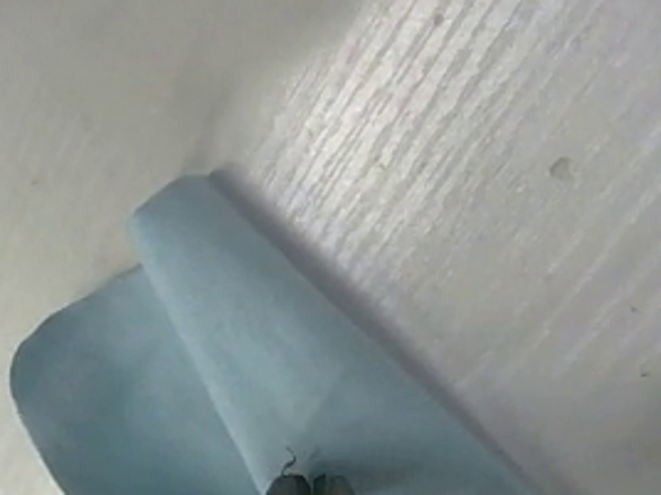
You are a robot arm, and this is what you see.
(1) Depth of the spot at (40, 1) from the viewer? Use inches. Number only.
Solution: 6.4
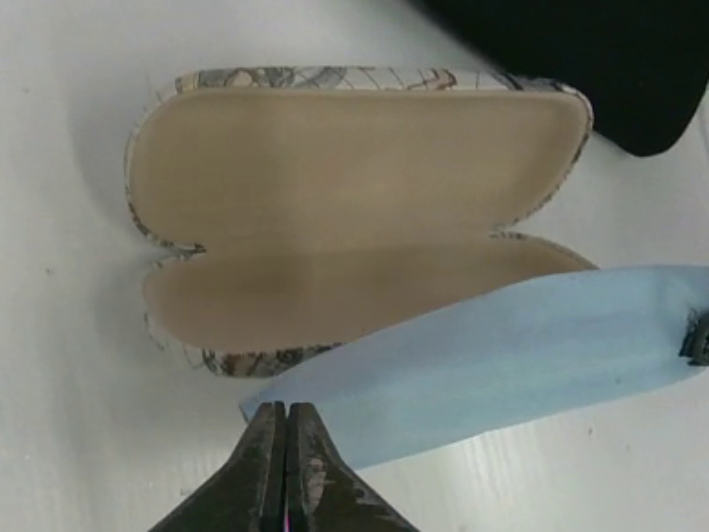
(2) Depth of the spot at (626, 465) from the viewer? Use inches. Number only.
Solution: 11.6
